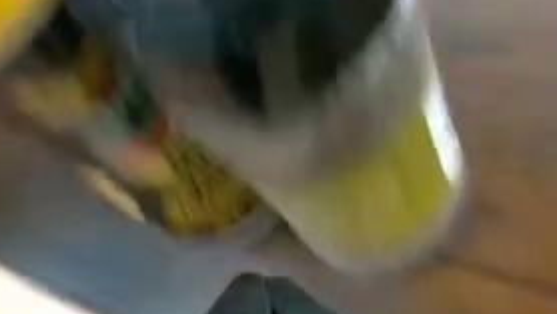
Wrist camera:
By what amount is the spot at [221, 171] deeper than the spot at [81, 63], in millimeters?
Roughly 38 millimetres farther from the camera.

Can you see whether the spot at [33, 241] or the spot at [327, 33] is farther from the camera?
That would be the spot at [33, 241].

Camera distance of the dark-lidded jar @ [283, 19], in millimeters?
Estimated at 94 millimetres.

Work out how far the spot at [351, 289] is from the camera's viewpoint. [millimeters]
About 169 millimetres from the camera.

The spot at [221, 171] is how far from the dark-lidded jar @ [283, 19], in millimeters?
About 61 millimetres, straight-line.

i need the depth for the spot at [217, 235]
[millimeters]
Around 181 millimetres.

